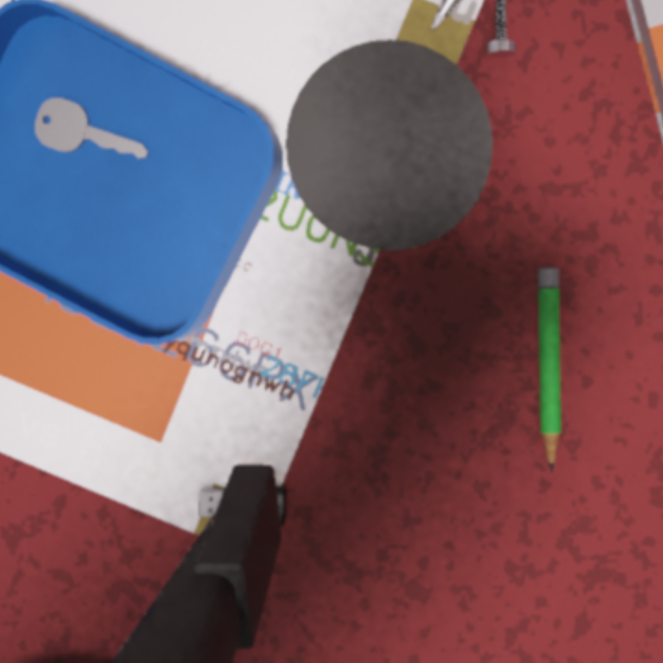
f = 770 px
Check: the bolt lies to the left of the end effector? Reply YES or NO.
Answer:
NO
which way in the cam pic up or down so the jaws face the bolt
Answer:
up
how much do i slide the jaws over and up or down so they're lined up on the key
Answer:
left: 0.171 metres, then up: 0.005 metres
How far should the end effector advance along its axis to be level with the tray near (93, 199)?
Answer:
0.243 metres
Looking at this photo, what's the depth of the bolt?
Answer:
0.336 metres
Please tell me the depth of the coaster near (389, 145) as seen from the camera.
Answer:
0.346 metres
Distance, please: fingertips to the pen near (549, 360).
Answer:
0.227 metres
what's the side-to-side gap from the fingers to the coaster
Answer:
left: 0.031 metres
